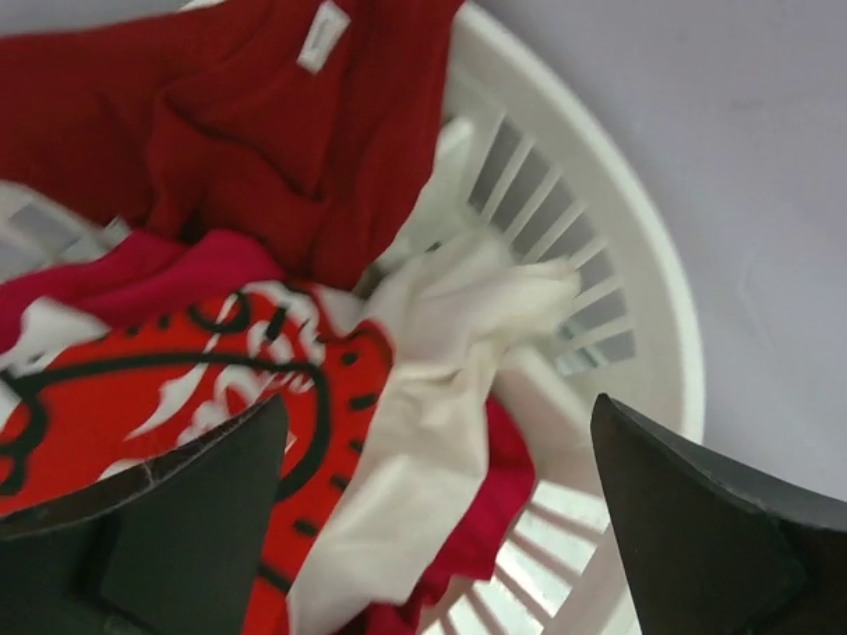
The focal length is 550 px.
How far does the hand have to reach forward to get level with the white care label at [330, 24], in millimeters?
Still 181 millimeters.

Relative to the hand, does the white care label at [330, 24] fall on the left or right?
I'd say left.

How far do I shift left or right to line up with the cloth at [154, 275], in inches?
I'd say 5.4 inches left.

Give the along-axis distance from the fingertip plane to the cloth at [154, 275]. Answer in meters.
I'd say 0.110 meters.

